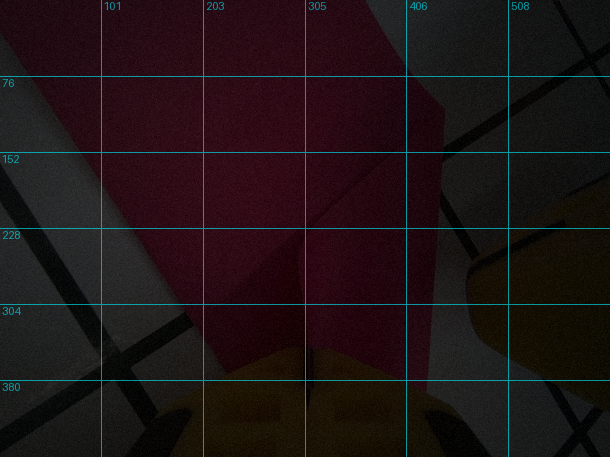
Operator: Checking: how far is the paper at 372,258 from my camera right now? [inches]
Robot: 4.1
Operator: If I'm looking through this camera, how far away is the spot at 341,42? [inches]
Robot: 4.5
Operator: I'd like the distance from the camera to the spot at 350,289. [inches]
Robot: 4.0
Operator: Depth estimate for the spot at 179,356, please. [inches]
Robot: 3.5
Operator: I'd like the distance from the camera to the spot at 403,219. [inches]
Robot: 4.4
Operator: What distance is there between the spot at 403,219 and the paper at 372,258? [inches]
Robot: 0.6
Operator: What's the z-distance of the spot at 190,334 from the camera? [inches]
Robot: 3.5
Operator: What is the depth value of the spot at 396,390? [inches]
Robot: 2.8
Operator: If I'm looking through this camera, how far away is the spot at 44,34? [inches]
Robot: 3.5
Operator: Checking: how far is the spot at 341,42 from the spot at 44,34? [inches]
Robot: 3.1
